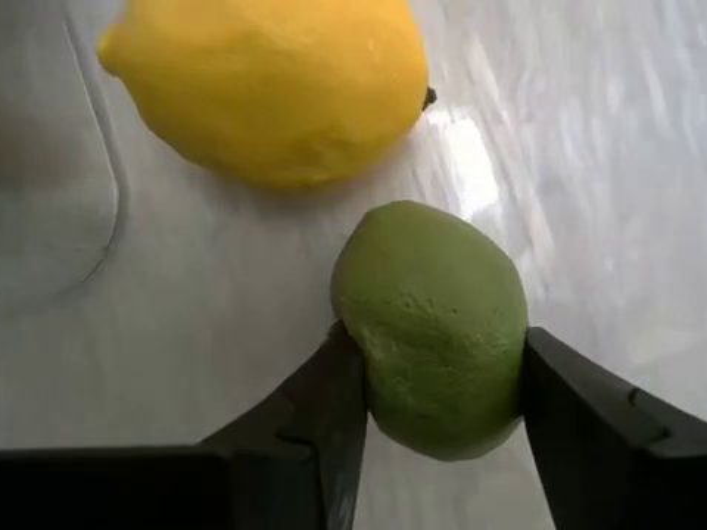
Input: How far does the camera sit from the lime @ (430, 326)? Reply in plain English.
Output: The image puts the lime @ (430, 326) at a depth of 8.9 cm.
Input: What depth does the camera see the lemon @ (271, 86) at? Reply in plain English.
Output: The distance from the camera to the lemon @ (271, 86) comes out to 9.2 cm.
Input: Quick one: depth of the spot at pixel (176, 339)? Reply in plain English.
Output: The estimated depth of the spot at pixel (176, 339) from the camera is 13.7 cm.
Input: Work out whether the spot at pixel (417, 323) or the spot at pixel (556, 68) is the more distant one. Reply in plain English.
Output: Of the spot at pixel (417, 323) and the spot at pixel (556, 68), the one farther from the camera is the spot at pixel (556, 68).
